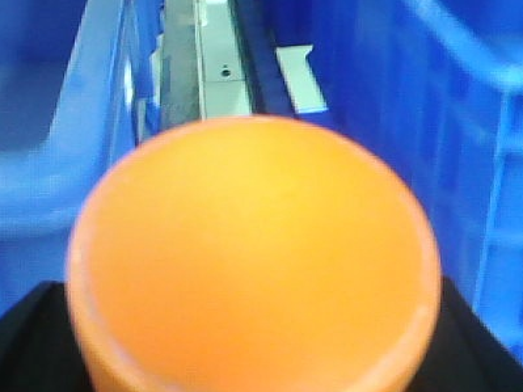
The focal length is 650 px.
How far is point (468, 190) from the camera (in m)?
0.289
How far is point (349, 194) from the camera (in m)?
0.089
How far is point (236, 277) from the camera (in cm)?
7.9
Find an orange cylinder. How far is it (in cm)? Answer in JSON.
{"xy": [253, 257], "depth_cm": 8.1}
